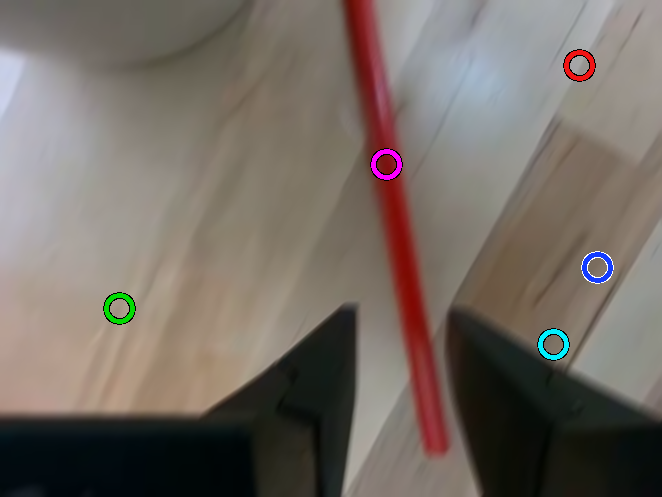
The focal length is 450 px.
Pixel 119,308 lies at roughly 13 cm from the camera.
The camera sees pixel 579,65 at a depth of 12 cm.
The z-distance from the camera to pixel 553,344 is 13 cm.
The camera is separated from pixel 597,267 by 13 cm.
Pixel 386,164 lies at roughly 12 cm from the camera.
